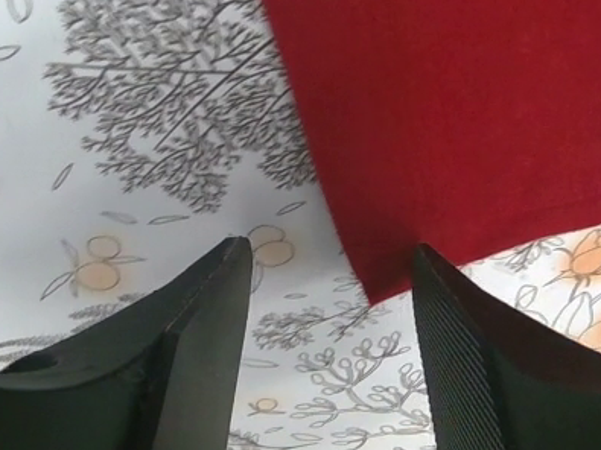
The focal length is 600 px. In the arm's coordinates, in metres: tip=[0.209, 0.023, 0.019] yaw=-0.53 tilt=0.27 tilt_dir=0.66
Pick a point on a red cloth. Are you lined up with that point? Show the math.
Red cloth: at (551, 22)
Where the gripper would land: (323, 230)
Error right in the picture ≈ 0.048 m
Error up in the picture ≈ 0.057 m
Picture right, in the arm's axes = (cos(yaw), sin(yaw)) = (cos(-0.53), sin(-0.53)) = (0.863, -0.506)
Picture up, in the arm's axes = (-sin(yaw), cos(yaw)) = (0.506, 0.863)
Move = error right × picture right + error up × picture up = 0.048 × (0.863, -0.506) + 0.057 × (0.506, 0.863) = (0.070, 0.025) m
New position = tip + move = (0.209, 0.023) + (0.070, 0.025) = (0.279, 0.048) m
Distance to move = √(0.070² + 0.025²) = 0.074 m
Lined up (within 0.02 m)? 0.074 ≥ 0.02, so no
